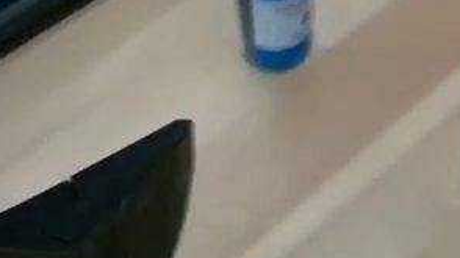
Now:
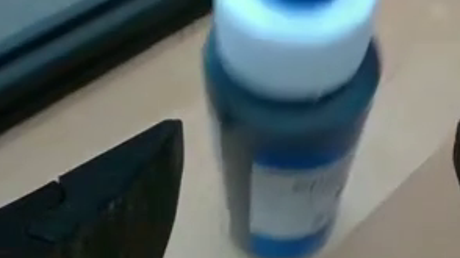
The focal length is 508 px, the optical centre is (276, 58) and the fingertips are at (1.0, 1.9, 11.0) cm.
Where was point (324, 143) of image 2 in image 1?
out of view
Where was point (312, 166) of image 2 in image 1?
out of view
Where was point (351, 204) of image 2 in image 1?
[321, 34]
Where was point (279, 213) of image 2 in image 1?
[270, 31]
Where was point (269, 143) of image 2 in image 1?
out of view
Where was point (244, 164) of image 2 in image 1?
[247, 0]
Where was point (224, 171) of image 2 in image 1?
[237, 8]
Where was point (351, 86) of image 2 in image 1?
out of view
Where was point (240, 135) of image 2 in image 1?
out of view
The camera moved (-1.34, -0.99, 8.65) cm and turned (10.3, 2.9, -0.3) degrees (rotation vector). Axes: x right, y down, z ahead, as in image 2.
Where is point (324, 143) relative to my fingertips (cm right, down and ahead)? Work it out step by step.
Match in image 1: out of view, so can't triangulate
Depth by eye ≈ 9.5 cm
Right of the camera = (x − centre x) × depth / focal length = (324 − 276) × 9.5 / 508 = 0.9 cm
Down from the camera = (y − centre y) × depth / focal length = (143 − 58) × 9.5 / 508 = 1.6 cm
From the fingertips = (right, down, depth) − fingertips = (0.9, 1.6, 9.5) − (1.0, 1.9, 11.0) = (-0.1, -0.3, -1.5) cm
If I closed now, would that point be between the fingertips? yes
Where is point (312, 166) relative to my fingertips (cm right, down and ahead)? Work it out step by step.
Match in image 1: out of view, so can't triangulate
Depth by eye ≈ 10.0 cm
Right of the camera = (x − centre x) × depth / focal length = (312 − 276) × 10.0 / 508 = 0.7 cm
Down from the camera = (y − centre y) × depth / focal length = (166 − 58) × 10.0 / 508 = 2.1 cm
From the fingertips = (right, down, depth) − fingertips = (0.7, 2.1, 10.0) − (1.0, 1.9, 11.0) = (-0.3, 0.2, -1.0) cm
If I closed now, would that point be between the fingertips? yes
